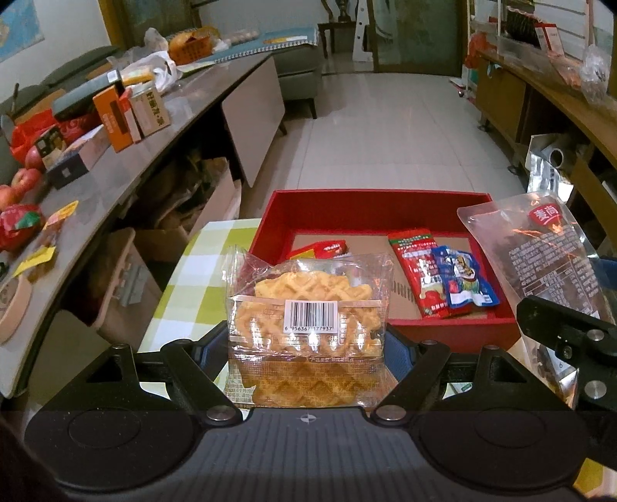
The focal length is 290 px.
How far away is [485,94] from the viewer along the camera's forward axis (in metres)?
0.890

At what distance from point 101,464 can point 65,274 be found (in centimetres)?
29.9

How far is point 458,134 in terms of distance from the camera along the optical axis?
3.428 feet

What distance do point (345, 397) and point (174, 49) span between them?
1.603m

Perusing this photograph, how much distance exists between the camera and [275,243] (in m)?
0.357

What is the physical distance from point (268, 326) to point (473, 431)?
102mm

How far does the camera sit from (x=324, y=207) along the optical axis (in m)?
0.368

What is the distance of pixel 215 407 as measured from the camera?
2.42 inches

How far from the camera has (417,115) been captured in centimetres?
120.0

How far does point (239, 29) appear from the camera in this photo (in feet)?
8.089

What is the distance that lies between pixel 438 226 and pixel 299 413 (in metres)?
0.354

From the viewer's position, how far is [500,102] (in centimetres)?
78.7

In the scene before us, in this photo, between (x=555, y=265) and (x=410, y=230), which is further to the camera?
(x=410, y=230)

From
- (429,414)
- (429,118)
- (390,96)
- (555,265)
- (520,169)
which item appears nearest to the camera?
(429,414)

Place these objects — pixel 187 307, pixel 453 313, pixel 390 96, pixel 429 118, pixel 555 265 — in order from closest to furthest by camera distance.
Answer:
pixel 555 265, pixel 453 313, pixel 187 307, pixel 429 118, pixel 390 96

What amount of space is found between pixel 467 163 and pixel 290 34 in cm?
109.9

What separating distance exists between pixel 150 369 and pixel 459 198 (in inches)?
14.06

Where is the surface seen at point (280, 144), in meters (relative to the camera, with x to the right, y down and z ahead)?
(-0.115, -0.496, 1.150)

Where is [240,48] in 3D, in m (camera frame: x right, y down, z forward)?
(-0.331, -1.046, 1.103)

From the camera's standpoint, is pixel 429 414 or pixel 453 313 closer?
pixel 429 414

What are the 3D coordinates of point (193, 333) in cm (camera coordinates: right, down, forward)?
(-13.8, 8.6, 32.2)

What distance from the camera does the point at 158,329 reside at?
0.332 m

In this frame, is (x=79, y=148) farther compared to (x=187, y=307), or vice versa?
(x=79, y=148)
